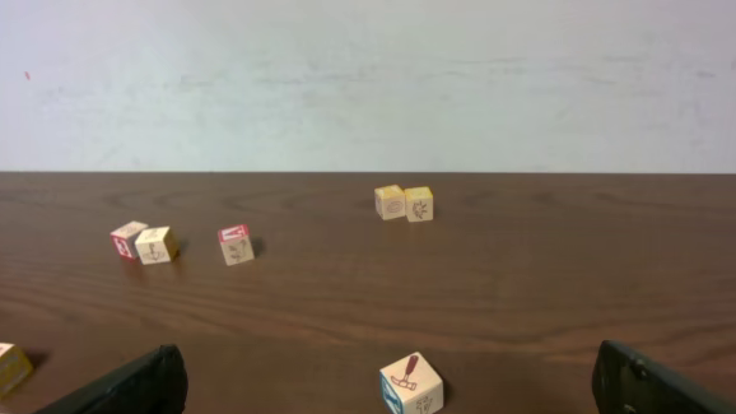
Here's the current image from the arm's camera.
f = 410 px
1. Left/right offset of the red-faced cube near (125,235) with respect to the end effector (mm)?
Left: 277 millimeters.
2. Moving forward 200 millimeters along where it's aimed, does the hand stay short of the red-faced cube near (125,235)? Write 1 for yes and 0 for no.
1
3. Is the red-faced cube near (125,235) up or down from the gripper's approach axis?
Down.
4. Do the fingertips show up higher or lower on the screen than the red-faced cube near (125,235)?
Lower.
